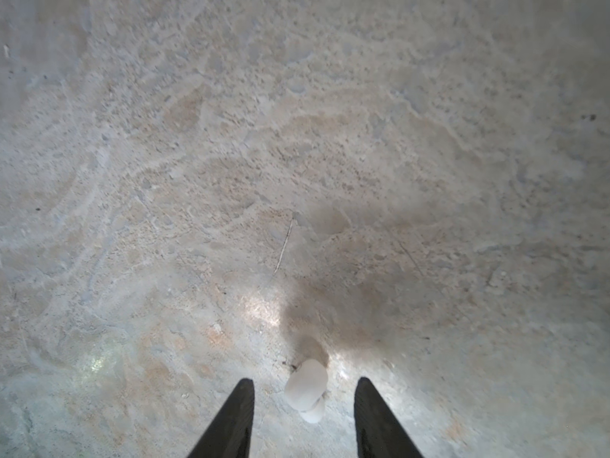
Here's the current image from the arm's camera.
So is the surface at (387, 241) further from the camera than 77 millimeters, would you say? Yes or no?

yes

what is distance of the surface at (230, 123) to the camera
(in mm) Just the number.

114

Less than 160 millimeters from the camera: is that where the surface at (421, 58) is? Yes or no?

yes

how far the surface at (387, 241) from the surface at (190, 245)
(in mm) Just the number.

91

